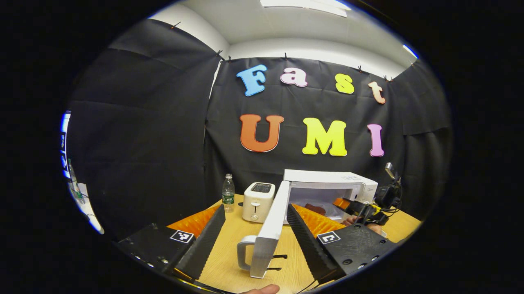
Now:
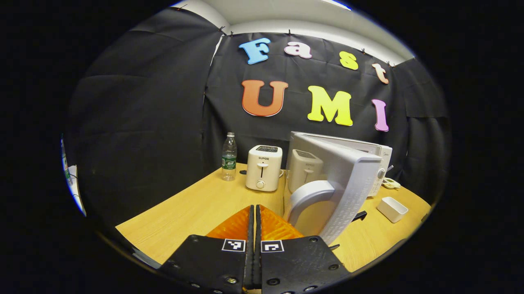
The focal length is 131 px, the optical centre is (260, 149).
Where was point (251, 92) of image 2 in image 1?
[249, 127]
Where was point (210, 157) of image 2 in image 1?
[212, 189]
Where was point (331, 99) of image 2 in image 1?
[326, 130]
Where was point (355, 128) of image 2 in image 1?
[349, 157]
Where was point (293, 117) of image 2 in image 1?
[288, 152]
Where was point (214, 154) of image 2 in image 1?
[215, 187]
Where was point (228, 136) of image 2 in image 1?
[226, 178]
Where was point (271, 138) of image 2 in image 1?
[268, 172]
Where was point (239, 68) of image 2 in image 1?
[237, 100]
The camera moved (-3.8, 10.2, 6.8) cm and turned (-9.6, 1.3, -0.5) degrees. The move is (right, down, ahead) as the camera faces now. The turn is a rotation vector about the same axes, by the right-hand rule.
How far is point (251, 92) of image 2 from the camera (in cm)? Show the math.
Match in image 1: (249, 127)
Lens distortion: too large to triangulate
Depth by eye ≈ 78.8 cm
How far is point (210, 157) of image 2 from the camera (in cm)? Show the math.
Match in image 1: (212, 189)
Lens distortion: too large to triangulate
Depth by eye ≈ 87.8 cm
